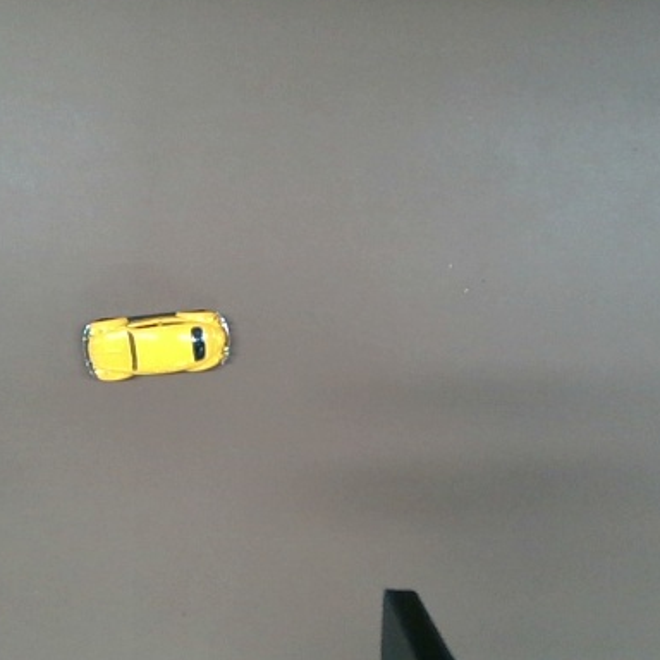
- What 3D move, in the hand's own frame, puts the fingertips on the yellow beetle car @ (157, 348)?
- left 0.045 m, up 0.031 m and forward 0.336 m
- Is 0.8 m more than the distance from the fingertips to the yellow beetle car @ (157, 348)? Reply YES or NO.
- YES
